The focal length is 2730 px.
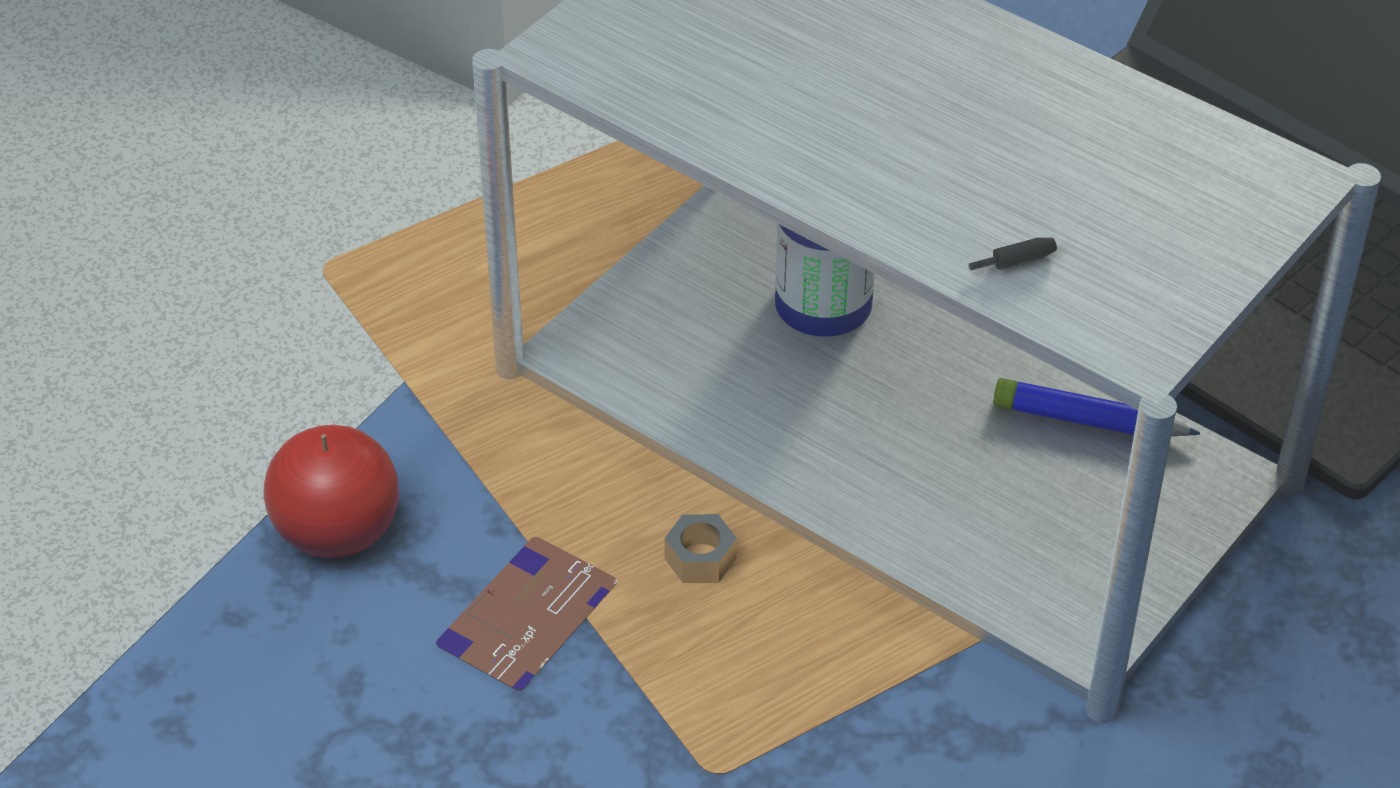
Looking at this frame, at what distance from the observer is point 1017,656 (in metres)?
1.360

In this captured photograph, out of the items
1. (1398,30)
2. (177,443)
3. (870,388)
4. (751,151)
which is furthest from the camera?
(177,443)

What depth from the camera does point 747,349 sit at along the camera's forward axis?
1.498 meters

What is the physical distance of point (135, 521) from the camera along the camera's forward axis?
239.5 centimetres

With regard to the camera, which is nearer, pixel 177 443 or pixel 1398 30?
pixel 1398 30

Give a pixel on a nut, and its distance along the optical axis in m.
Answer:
(700,534), 1.409 m

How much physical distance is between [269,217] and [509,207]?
130.1cm

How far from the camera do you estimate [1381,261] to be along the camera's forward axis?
1543mm

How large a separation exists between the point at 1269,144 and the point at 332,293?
143.4cm

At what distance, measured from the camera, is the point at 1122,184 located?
1.279 m

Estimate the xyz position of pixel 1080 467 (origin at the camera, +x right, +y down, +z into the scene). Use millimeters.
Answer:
(201, 39, 1439)

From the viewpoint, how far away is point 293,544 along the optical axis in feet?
4.546

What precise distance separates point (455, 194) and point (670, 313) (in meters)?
1.200

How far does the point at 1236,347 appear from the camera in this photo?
1498 mm

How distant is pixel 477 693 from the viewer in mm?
1349

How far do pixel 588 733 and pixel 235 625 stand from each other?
0.192 meters

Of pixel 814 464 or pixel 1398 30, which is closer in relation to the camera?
pixel 814 464

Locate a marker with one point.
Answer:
(1072,407)

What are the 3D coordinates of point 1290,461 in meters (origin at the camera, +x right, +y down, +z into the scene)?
(0.308, 0.035, 1.421)
